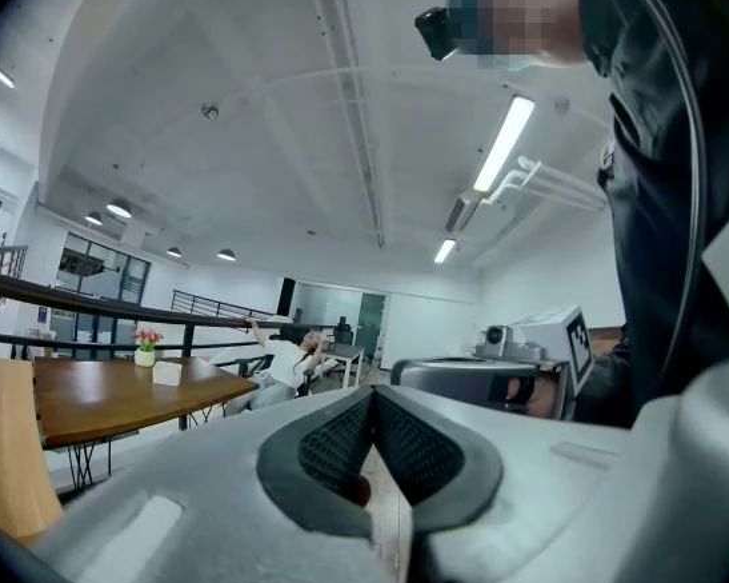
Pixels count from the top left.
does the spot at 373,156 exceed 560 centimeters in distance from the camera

Nope

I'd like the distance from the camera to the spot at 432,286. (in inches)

216.3 inches

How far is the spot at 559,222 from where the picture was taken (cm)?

229.1 centimeters

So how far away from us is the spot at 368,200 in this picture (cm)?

368.8 centimeters

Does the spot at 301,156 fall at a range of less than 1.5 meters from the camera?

Nope

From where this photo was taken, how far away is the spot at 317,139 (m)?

2.579 meters

